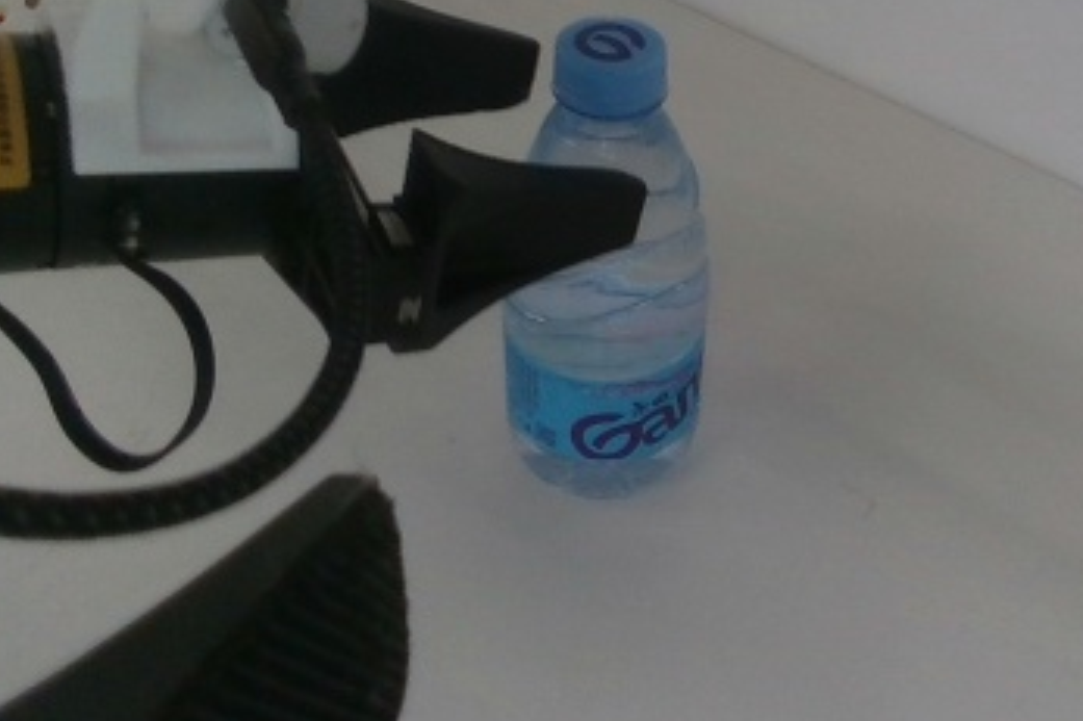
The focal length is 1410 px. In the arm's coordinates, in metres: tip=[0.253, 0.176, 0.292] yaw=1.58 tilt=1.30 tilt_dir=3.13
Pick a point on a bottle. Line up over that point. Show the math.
Bottle: at (607, 301)
Spot straight below the gripper: below the picture
Offset right in the picture ≈ -0.037 m
Offset up in the picture ≈ 0.243 m
Picture right, in the arm's axes = (cos(yaw), sin(yaw)) = (cos(1.58), sin(1.58)) = (-0.009, 1.000)
Picture up, in the arm's axes = (-sin(yaw), cos(yaw)) = (-1.000, -0.009)
Move = offset right × picture right + offset up × picture up = -0.037 × (-0.009, 1.000) + 0.243 × (-1.000, -0.009) = (-0.243, -0.039) m
New position = tip + move = (0.253, 0.176) + (-0.243, -0.039) = (0.010, 0.137) m
Length of the move = √((-0.243)² + (-0.039)²) = 0.246 m
Lined up before the move (within 0.02 m)? 0.246 ≥ 0.02, so no
